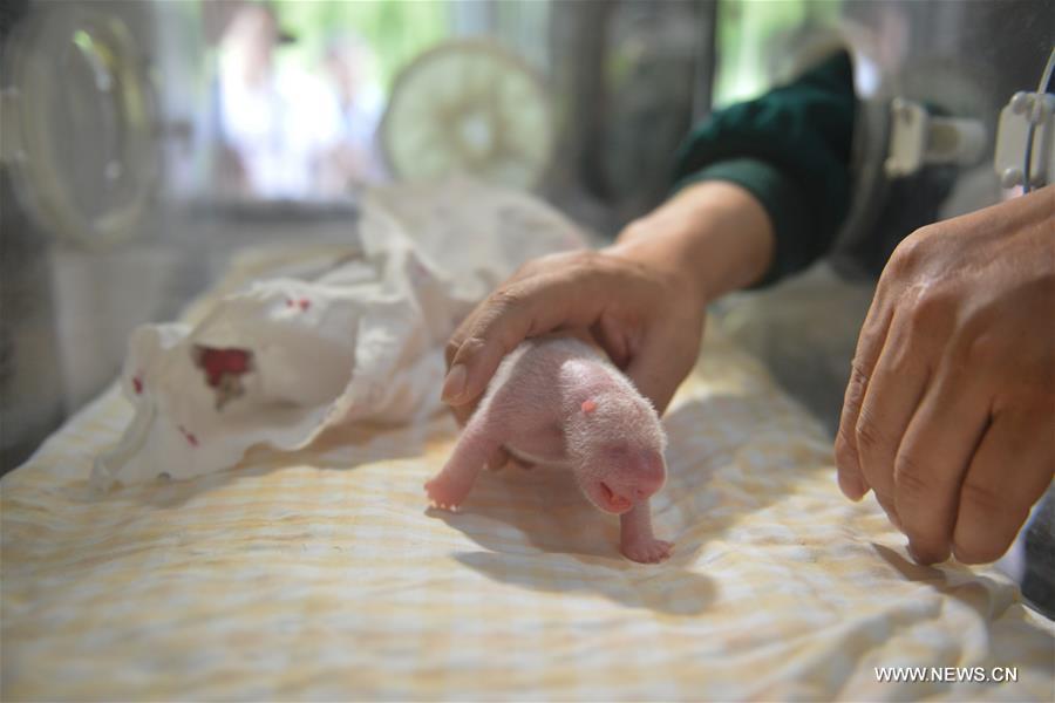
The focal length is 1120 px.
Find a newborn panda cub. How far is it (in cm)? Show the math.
Position in the image: (569, 436)
Edge pixels: (484, 394), (662, 483)
Span in the image = sqrt((662 - 484)^2 + (483 - 394)^2) = 199 px
Physical span ≈ 9.2 cm
Distance = focal length * physical span / span in the image = 1120 * 9.2 / 199 = 51.8 cm
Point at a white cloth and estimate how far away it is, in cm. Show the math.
Position in the image: (326, 336)
Edge pixels: (94, 473), (551, 210)
Span in the image = sqrt((551 - 94)^2 + (473 - 210)^2) = 527 px
Physical span ≈ 30.0 cm
Distance = focal length * physical span / span in the image = 1120 * 30.0 / 527 = 63.8 cm
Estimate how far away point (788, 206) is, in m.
0.721
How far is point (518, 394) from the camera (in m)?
0.522
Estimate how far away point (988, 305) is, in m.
0.431
